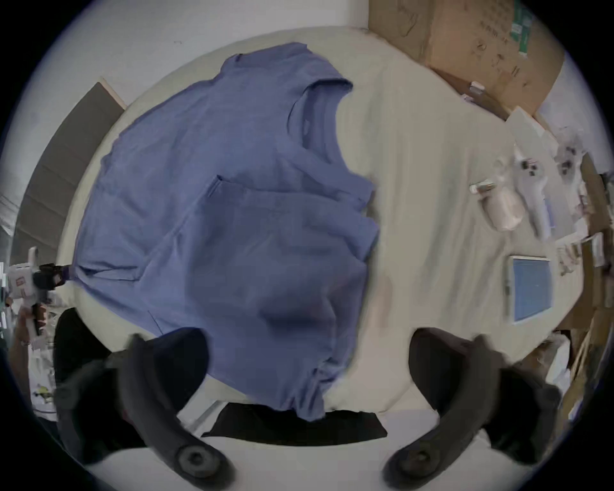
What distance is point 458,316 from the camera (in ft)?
0.366

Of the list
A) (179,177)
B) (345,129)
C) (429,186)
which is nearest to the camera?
(429,186)

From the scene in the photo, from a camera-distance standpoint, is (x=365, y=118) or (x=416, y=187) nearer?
(x=416, y=187)

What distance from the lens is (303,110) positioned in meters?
0.172

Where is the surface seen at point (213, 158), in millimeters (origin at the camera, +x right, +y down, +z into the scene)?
(-137, -128, 223)

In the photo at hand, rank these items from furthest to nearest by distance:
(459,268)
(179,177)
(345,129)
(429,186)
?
(179,177), (345,129), (429,186), (459,268)

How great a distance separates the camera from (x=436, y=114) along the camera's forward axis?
6.58 inches

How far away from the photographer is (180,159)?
0.772ft

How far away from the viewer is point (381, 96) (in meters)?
0.180

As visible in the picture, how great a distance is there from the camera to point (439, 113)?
0.550 feet

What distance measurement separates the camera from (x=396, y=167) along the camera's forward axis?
14.8 centimetres

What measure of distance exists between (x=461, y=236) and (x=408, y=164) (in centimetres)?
8.5

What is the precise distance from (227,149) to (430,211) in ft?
0.858

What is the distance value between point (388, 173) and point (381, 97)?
0.141 metres

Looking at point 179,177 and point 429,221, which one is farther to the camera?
point 179,177

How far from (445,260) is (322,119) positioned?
19.0cm

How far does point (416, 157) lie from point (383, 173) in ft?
0.160

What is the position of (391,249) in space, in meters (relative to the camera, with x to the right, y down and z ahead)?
(0.067, 0.003, 0.134)

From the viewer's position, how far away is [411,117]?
16.6cm

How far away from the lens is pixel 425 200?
138 mm

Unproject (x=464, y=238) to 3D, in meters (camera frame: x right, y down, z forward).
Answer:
(0.144, -0.007, 0.126)

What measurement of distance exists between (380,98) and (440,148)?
0.105 metres
